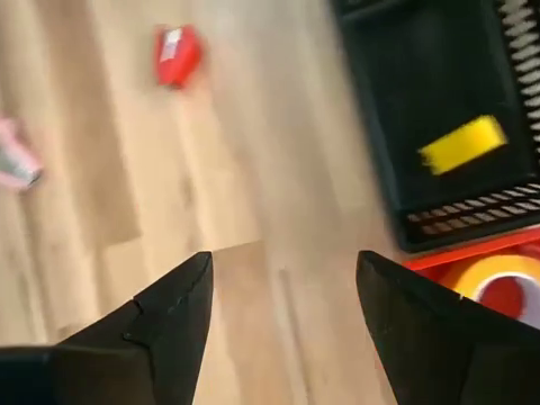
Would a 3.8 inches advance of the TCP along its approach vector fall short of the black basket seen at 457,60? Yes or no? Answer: Yes.
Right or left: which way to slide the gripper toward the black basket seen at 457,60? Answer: right
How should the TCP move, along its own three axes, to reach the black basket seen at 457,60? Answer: 4.4 inches right, 2.4 inches up, 5.5 inches forward.
